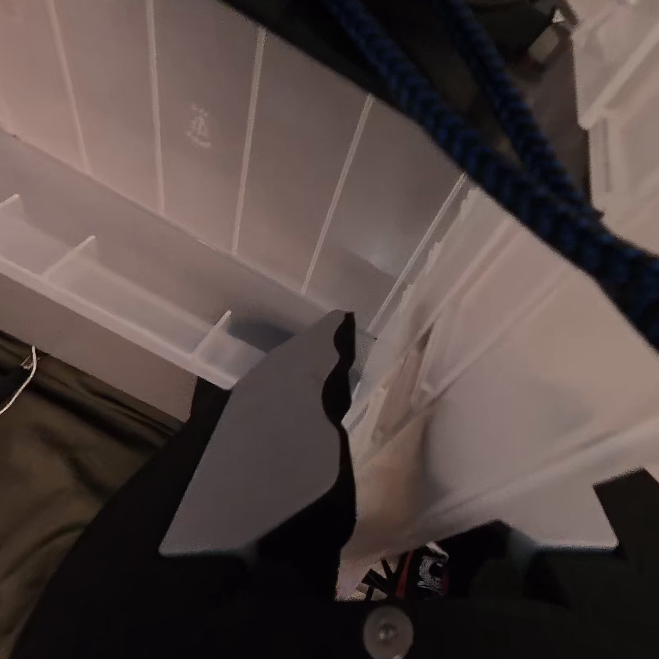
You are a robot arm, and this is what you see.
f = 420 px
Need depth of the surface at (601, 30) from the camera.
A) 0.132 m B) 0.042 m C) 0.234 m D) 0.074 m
D) 0.074 m
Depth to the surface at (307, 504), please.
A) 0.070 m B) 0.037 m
A) 0.070 m
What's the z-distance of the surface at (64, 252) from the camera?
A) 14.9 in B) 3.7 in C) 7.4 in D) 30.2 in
C) 7.4 in
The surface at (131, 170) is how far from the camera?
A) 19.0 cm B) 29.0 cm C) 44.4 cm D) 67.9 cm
A) 19.0 cm
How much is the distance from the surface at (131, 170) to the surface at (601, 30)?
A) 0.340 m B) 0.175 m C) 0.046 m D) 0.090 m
B) 0.175 m
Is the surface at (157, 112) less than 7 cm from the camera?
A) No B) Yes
A) No
